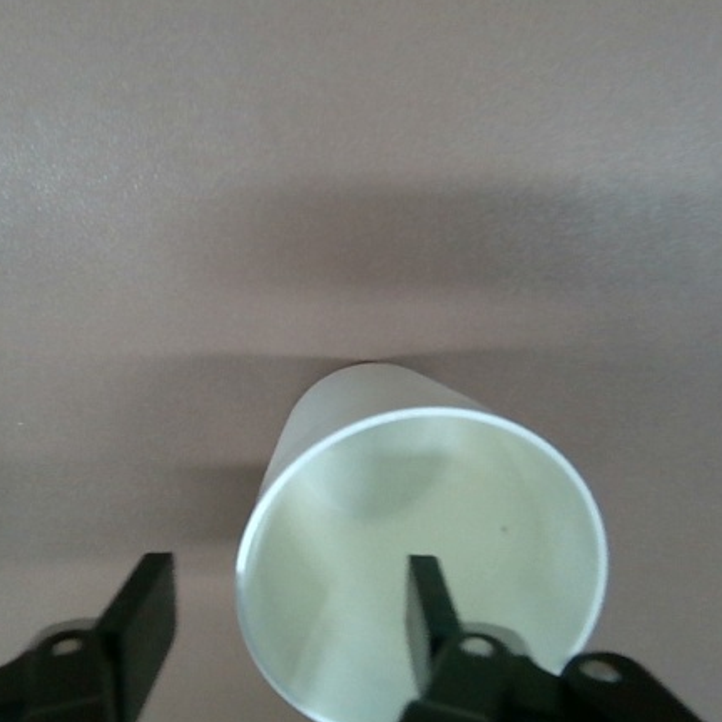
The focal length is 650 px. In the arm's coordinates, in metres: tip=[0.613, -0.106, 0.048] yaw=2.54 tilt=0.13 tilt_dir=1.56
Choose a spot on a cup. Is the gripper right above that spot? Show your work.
Cup: at (366, 540)
Where the gripper would land: (288, 607)
Gap right in the image ≈ 0.025 m
Gap up in the image ≈ -0.002 m
Image right, in the arm's axes = (cos(yaw), sin(yaw)) = (cos(2.54), sin(2.54)) = (-0.824, 0.566)
Image up, in the arm's axes = (-sin(yaw), cos(yaw)) = (-0.566, -0.824)
Move = gap right * image right + gap up * image up = 0.025 * (-0.824, 0.566) + (-0.002) * (-0.566, -0.824) = (-0.019, 0.016) m
Target = tip + move = (0.613, -0.106) + (-0.019, 0.016) = (0.594, -0.090) m
Length of the move = sqrt((-0.019)^2 + 0.016^2) = 0.025 m
Lined up (within 0.02 m)? 0.025 >= 0.02, so no
